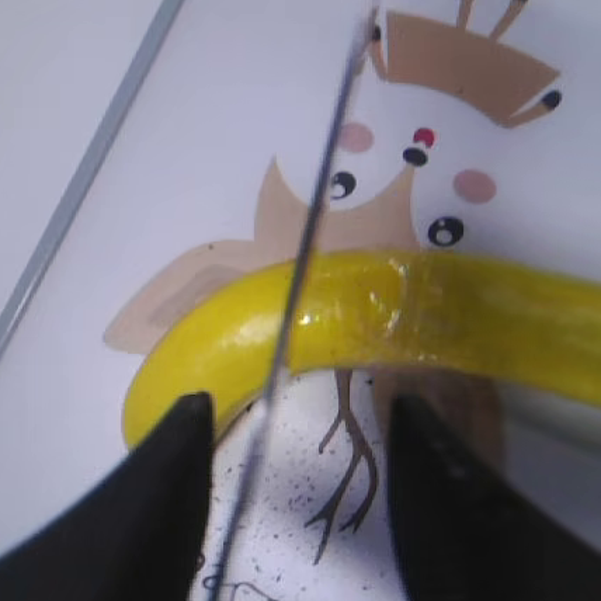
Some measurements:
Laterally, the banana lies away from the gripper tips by 71 millimeters right.
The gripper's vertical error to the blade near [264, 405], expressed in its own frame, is 46 millimeters down.
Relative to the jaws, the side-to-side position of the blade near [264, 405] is 10 millimeters left.
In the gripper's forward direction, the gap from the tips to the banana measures 60 millimeters.
